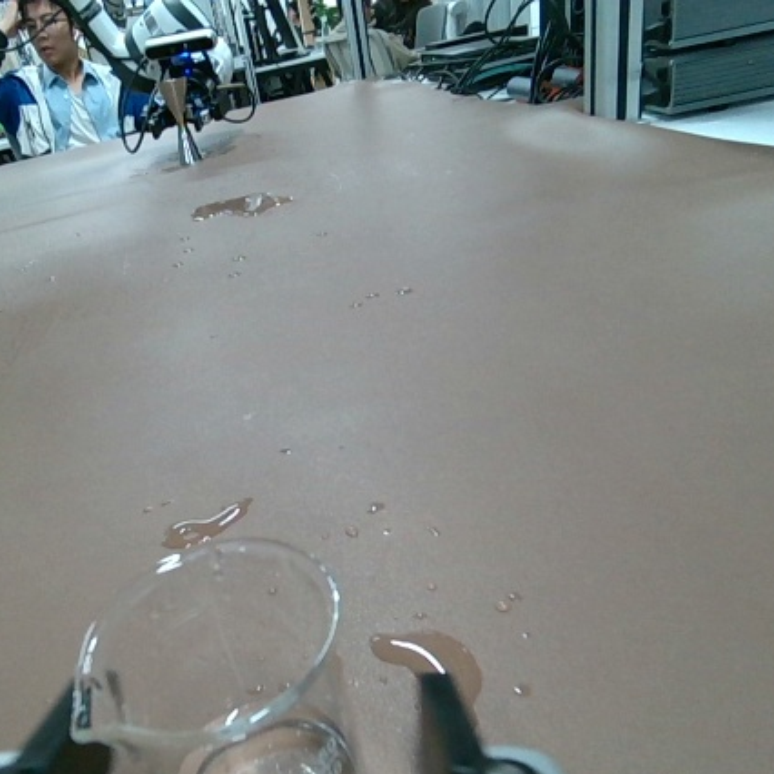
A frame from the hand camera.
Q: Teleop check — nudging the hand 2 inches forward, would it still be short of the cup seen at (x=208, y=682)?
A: No.
